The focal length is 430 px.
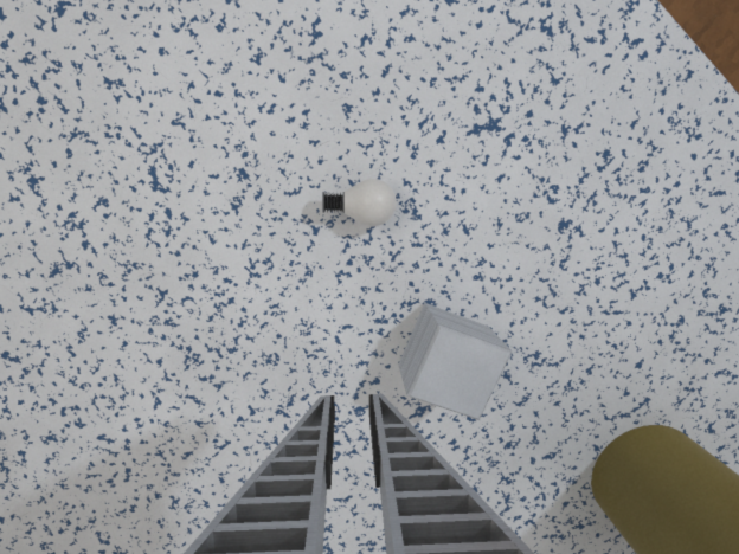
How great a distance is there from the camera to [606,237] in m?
0.259

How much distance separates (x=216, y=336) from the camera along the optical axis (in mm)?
260

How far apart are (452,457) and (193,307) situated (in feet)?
0.627

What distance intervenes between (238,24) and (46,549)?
0.349 metres

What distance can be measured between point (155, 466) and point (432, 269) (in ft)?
0.709

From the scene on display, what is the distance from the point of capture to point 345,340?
0.265 metres

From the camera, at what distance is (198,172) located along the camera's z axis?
239mm

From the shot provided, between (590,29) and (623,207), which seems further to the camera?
(623,207)

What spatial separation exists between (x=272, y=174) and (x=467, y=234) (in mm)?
117

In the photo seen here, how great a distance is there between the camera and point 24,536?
283mm

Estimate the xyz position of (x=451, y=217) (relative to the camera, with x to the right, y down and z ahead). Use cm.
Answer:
(4.8, -3.5, 25.2)

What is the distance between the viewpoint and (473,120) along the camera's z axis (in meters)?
0.240

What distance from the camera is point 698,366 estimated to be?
0.281m

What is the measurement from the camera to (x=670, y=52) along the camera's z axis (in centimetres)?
23.8

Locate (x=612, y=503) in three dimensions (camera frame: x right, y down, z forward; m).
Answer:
(0.152, 0.142, 0.272)

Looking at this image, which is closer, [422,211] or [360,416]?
[422,211]

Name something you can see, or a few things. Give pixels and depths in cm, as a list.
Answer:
- bulb [364,203]: 22.3 cm
- mug [672,496]: 23.8 cm
- cube [452,361]: 22.5 cm
